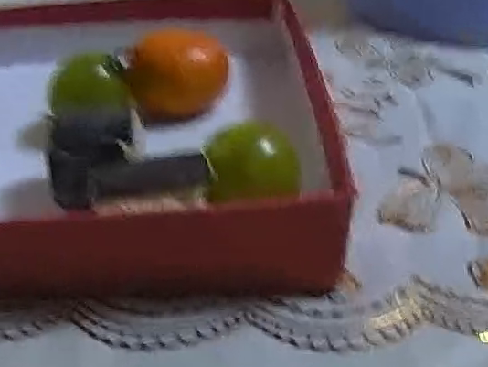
If you average the pixel positions of the orange near (175, 67) and the green tomato near (88, 80), is the result to the left or right of the green tomato near (88, 80)?
right
Drawing a vertical divider line midway between the green tomato near (88, 80) and the orange near (175, 67), which side of it is the green tomato near (88, 80) on, right or left?
left
